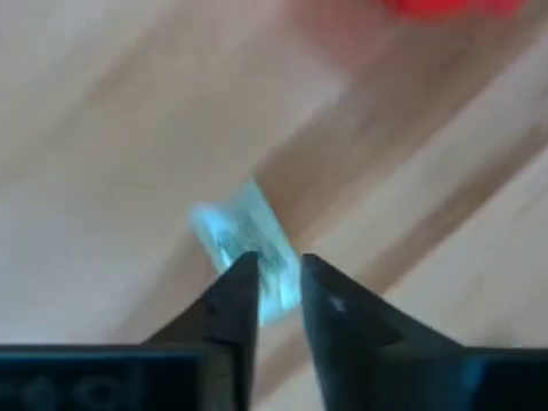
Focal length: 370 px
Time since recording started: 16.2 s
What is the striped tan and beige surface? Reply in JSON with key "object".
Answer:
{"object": "wood-grain surface"}
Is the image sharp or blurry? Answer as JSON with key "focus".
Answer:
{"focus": "blurry"}
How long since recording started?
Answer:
16.2 s
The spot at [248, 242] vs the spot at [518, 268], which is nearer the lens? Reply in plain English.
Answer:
The spot at [248, 242] is nearer.
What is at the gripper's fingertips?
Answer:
A small pale teal, shiny piece; unclear if gripped
